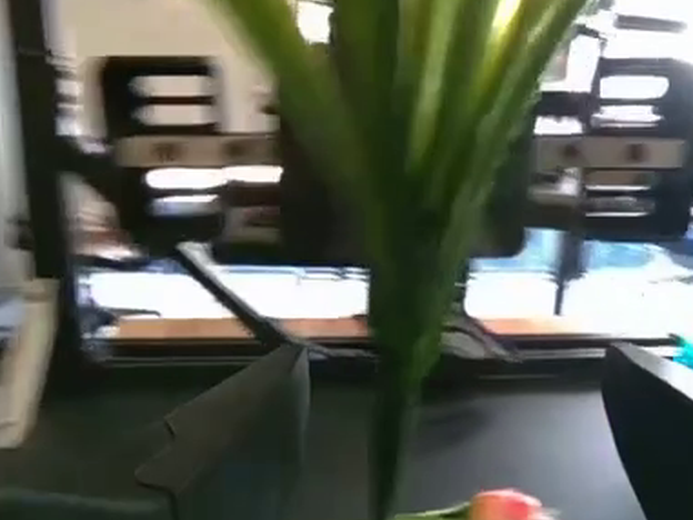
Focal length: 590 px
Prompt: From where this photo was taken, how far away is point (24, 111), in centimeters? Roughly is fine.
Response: 56 centimeters

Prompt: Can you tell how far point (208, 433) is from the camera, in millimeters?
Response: 72 millimeters

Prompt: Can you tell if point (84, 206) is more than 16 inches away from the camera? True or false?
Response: True

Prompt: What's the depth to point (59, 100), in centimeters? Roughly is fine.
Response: 56 centimeters

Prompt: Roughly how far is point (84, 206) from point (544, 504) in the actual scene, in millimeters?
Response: 497 millimeters

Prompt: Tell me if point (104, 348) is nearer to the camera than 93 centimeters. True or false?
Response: True

